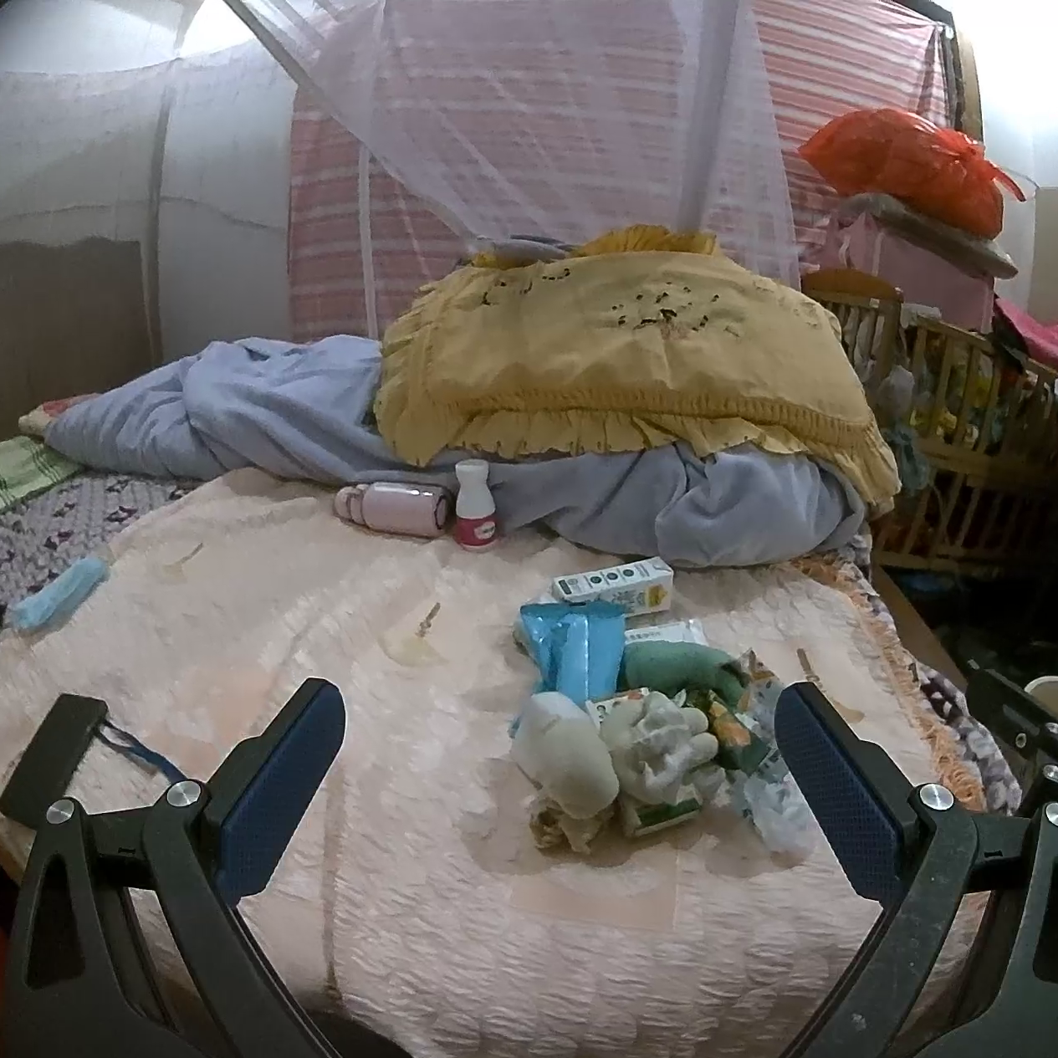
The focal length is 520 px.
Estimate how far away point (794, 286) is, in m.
0.776
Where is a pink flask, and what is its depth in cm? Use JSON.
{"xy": [399, 506], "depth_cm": 63.8}
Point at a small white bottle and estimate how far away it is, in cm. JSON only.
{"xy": [476, 506], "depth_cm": 62.6}
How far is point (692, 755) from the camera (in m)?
0.292
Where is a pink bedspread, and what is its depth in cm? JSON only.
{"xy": [399, 836], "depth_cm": 29.2}
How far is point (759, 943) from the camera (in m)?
0.216
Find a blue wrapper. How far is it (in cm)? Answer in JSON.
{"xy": [575, 653], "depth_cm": 41.0}
